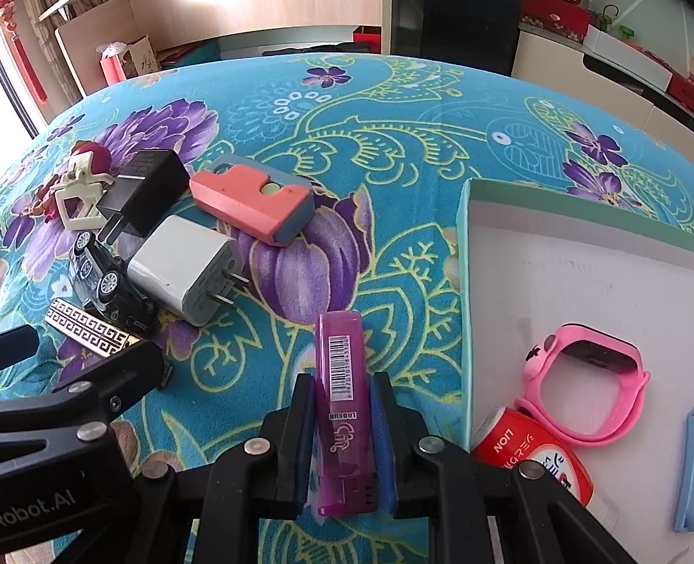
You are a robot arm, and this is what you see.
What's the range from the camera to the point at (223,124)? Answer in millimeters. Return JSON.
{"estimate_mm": 228}
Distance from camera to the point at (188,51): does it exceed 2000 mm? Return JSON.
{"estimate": false}
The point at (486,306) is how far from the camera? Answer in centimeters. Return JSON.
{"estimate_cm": 13.9}
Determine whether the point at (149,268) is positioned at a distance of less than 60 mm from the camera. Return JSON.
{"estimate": false}
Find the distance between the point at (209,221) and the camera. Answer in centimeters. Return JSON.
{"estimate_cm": 17.7}
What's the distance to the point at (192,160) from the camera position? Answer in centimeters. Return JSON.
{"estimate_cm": 20.8}
